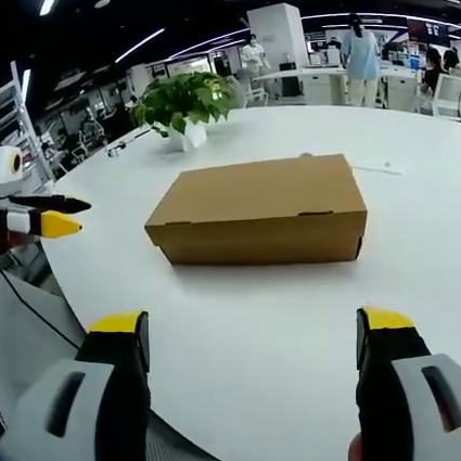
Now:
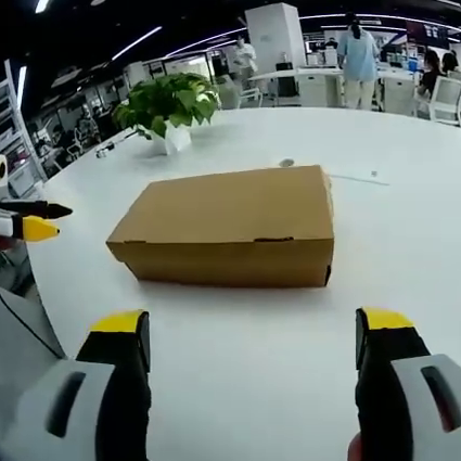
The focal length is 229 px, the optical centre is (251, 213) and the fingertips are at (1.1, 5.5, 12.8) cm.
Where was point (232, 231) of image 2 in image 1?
[271, 209]
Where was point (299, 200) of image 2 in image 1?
[328, 182]
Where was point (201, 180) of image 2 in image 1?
[234, 168]
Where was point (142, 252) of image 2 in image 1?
[181, 234]
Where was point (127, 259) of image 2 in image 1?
[164, 243]
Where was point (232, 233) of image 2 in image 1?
[271, 211]
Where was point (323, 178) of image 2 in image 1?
[348, 164]
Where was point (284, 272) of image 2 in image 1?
[317, 247]
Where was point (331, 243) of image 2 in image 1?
[364, 216]
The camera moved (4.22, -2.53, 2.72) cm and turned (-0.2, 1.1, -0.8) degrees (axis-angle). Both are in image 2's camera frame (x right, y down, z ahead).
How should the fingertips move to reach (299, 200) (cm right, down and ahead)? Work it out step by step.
Match in image 1: (328, 182)
Lens distortion: too large to triangulate
Estimated depth ≈ 26.6 cm
Right of the camera ≈ 5.7 cm
Down from the camera ≈ -1.6 cm
Offset = (right, down, depth) - fingertips = (5.7, -1.6, 26.6) - (1.1, 5.5, 12.8) = (4.6, -7.1, 13.8) cm
Between the fingers? no
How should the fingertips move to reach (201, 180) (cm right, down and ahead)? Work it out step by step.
Match in image 1: (234, 168)
Lens distortion: small
Without the rotation = (234, 168) rotated by (0.2, -1.1, 0.8) degrees = (230, 167)
Parallax in x = 230 - 201 = 29 px
Pixels from centre = 230 - 251 = -21 px
Depth = (focal length · move right - pixels from centre · move ahead) / parallax = (229 · 4.22 - (-21) · 2.72) / 29 = (966.38 - (-57.12)) / 29 = 1023.5 / 29 = 35.3 cm
Right of the camera ≈ -7.9 cm
Down from the camera ≈ -5.1 cm
Offset = (right, down, depth) - fingertips = (-7.9, -5.1, 35.3) - (1.1, 5.5, 12.8) = (-9.0, -10.6, 22.5) cm
Between the fingers? no
